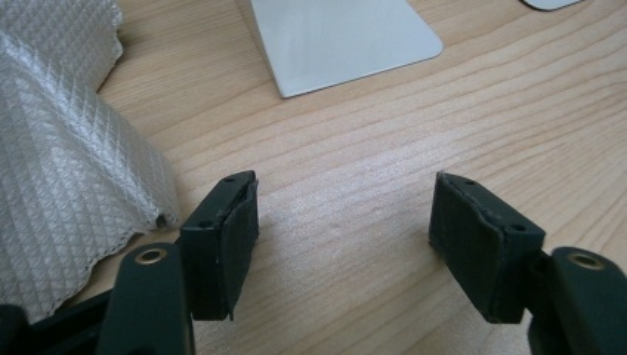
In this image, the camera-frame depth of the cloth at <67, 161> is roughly 9.1 cm.
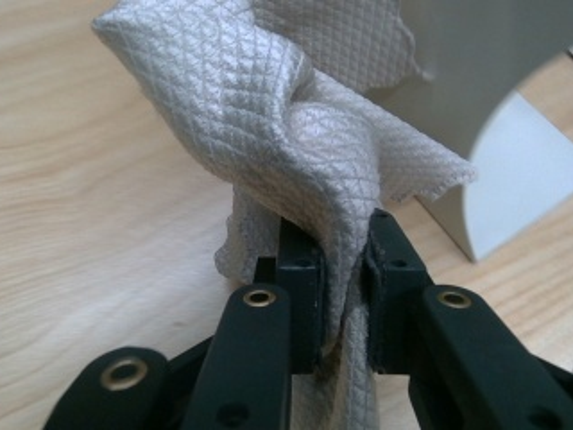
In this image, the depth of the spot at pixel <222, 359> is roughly 5.7 cm.
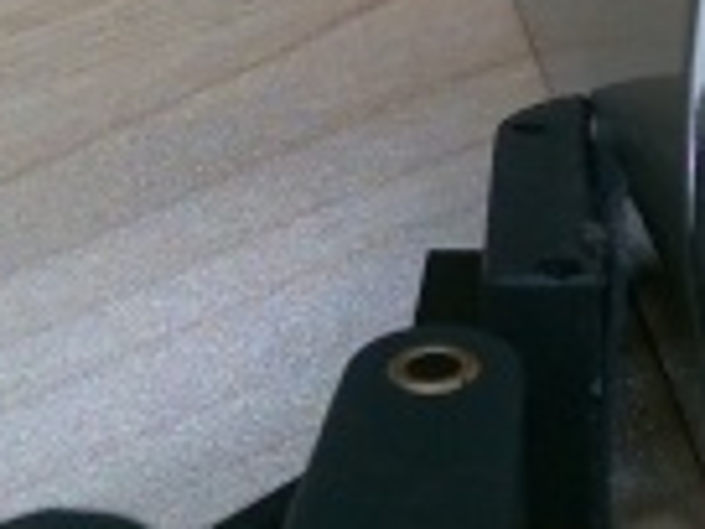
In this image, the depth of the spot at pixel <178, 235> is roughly 11.9 cm.
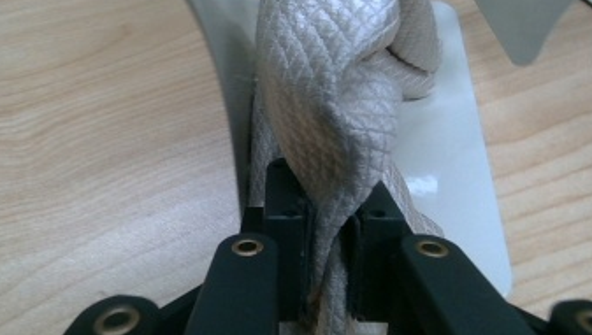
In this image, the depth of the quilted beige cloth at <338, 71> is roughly 7.6 cm.
